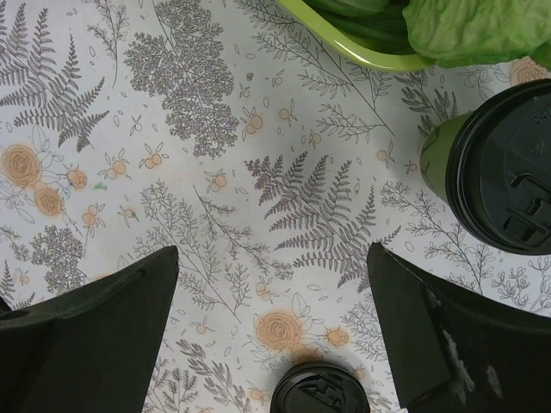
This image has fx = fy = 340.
The black lid at [498, 172] lies roughly 115 millimetres from the fingertips.
